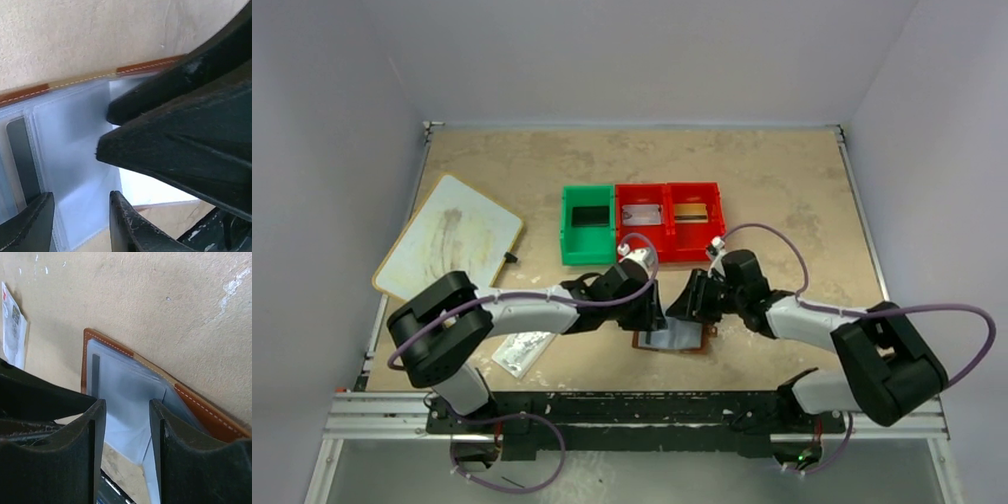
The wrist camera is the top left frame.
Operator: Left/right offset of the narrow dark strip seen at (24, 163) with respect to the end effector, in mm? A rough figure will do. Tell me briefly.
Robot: From here, 30 millimeters to the left.
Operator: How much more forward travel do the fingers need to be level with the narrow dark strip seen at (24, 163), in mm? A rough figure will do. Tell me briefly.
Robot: Looks like 14 millimeters.
